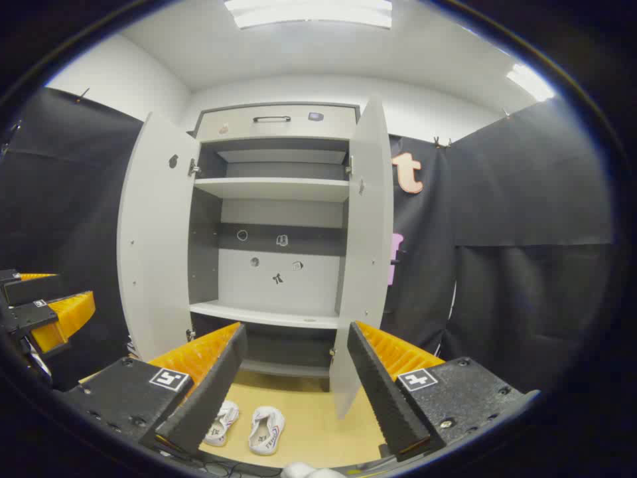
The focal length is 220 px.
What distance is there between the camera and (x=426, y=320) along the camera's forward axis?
1087mm

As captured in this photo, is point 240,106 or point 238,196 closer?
point 240,106

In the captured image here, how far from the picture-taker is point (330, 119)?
1.840 ft

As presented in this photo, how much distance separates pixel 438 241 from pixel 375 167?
988 millimetres

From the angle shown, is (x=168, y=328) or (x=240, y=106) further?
(x=240, y=106)

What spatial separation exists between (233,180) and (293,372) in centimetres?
68.8

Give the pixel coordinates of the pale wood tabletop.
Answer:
(325, 425)

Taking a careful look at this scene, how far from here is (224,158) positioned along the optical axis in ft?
2.40

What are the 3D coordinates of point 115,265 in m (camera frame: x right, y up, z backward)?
(-0.986, -0.142, -0.674)

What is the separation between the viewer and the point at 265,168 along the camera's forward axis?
815mm

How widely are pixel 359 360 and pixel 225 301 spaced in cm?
83.1

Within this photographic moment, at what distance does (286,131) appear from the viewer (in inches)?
21.60

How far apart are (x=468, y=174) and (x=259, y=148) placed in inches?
44.11

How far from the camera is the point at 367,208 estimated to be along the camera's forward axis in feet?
1.29

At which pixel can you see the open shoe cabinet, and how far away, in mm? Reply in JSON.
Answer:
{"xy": [272, 252], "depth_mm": 823}

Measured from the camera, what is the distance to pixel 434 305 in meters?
1.09

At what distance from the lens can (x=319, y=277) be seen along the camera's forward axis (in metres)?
0.83

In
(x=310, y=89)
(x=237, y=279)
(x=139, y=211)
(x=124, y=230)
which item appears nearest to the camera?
(x=124, y=230)

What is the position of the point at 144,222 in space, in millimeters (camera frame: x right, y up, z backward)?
(-378, 46, -350)
